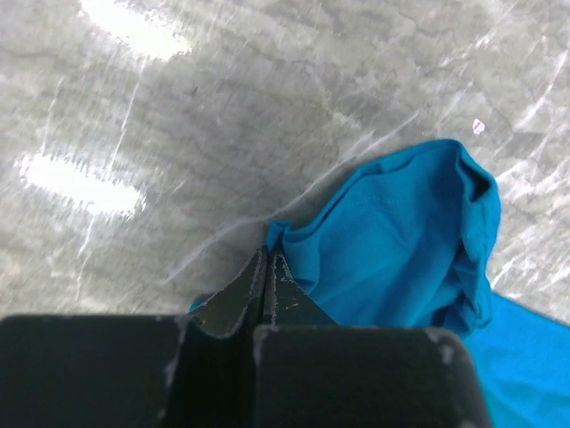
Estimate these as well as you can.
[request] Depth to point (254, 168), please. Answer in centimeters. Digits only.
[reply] 14.2
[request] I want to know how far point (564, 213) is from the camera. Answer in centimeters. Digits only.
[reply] 19.3
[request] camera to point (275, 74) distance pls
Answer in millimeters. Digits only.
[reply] 132
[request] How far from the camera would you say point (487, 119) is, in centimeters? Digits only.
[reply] 16.1
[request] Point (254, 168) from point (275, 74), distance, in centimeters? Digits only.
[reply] 3.7
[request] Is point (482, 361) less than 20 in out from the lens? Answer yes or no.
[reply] yes
